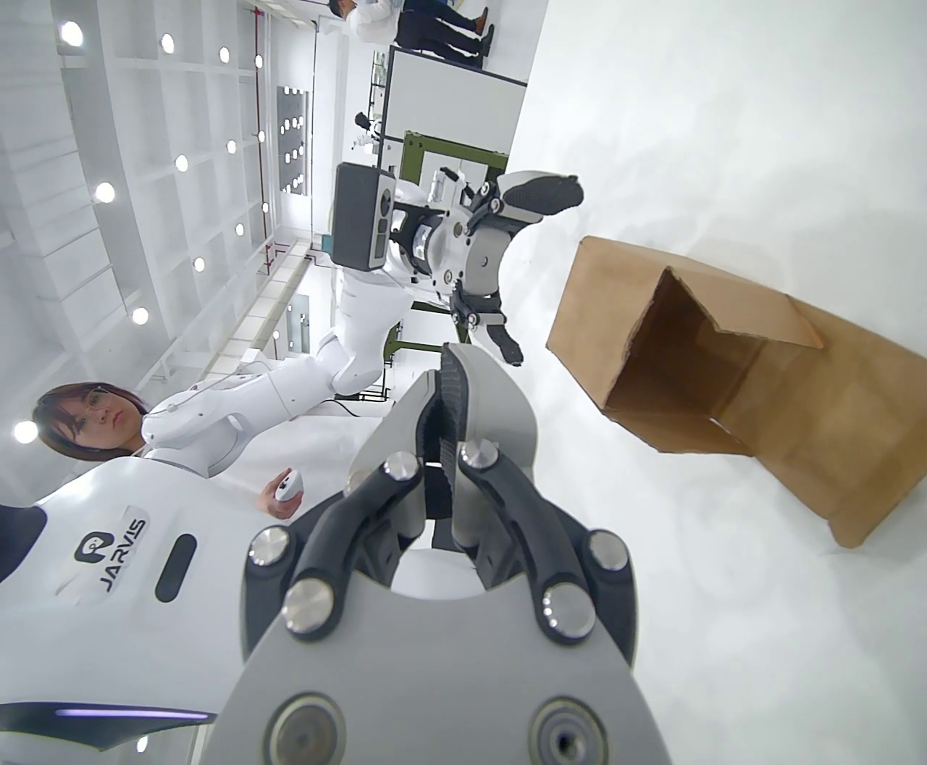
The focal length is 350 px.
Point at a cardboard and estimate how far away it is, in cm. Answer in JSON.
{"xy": [697, 357], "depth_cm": 21.6}
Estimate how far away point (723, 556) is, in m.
0.186
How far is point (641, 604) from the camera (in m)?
0.243
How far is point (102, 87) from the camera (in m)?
3.096
